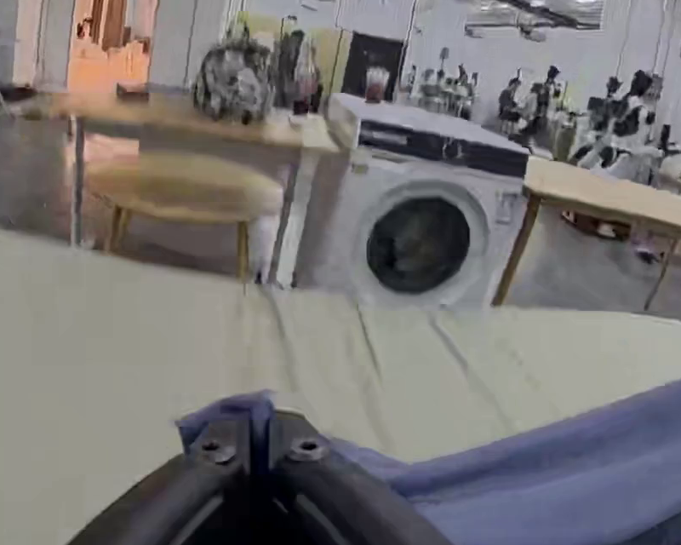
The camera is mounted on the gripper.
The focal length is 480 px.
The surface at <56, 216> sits 2.14 meters from the camera.
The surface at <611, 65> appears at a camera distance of 5.84 meters.
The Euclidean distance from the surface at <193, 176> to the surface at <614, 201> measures 1.65 meters.
